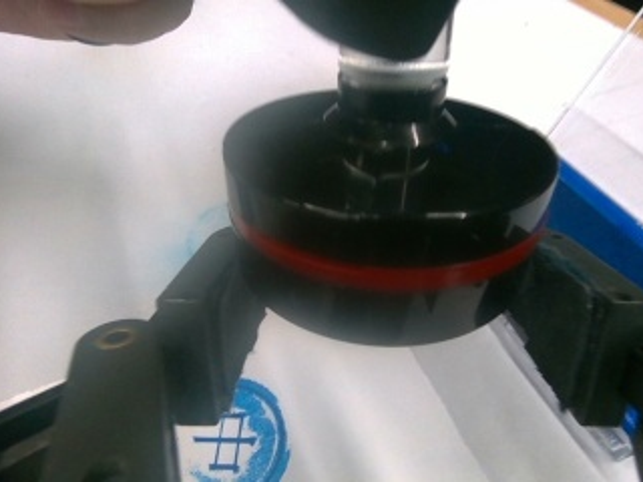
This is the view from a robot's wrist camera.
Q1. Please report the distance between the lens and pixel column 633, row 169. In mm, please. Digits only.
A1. 245

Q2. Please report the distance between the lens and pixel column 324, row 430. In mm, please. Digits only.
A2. 149

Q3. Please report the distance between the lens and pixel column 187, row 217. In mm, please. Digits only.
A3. 214

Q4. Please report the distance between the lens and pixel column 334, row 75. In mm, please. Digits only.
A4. 307

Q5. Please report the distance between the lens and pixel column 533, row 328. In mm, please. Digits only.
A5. 84

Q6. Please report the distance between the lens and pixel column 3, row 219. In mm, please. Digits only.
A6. 212

